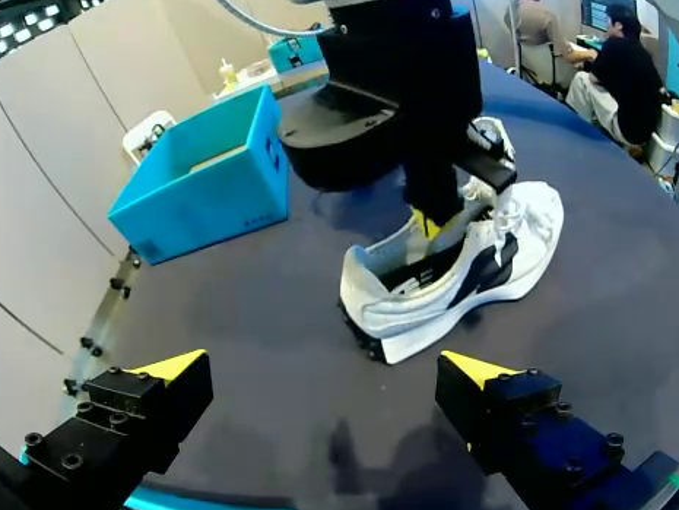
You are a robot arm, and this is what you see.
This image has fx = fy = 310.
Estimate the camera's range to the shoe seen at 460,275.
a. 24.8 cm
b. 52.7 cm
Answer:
a. 24.8 cm
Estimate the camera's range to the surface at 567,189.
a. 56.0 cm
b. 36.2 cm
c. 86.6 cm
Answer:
b. 36.2 cm
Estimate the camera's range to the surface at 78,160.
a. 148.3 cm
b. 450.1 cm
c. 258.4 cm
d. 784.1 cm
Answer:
a. 148.3 cm
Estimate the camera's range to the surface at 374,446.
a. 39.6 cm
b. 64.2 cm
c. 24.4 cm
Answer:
c. 24.4 cm
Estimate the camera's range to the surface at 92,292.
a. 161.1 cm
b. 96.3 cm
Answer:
a. 161.1 cm
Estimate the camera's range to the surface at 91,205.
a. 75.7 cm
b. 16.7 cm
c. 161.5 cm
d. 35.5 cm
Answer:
c. 161.5 cm
